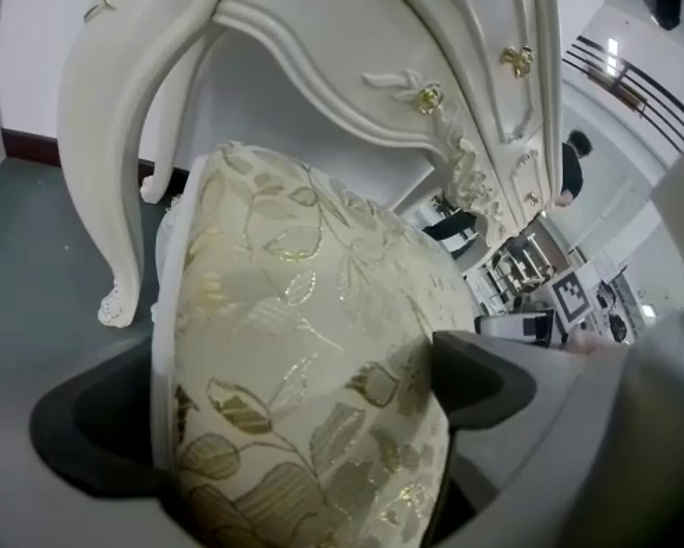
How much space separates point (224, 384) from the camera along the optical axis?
0.07m

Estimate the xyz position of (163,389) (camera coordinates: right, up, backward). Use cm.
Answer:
(-6.2, -4.5, -5.7)

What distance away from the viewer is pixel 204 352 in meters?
0.07

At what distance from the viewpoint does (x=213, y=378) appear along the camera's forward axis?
0.223ft

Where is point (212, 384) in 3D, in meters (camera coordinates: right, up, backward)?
(-0.046, -0.043, -0.067)

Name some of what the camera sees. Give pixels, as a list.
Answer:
- dressing table (335, 41)
- cushion (307, 361)

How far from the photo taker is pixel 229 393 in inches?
2.73

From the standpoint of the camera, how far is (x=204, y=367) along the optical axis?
0.220 ft

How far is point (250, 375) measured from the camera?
0.249 feet

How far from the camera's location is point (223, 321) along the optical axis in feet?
0.25

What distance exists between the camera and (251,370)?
77mm
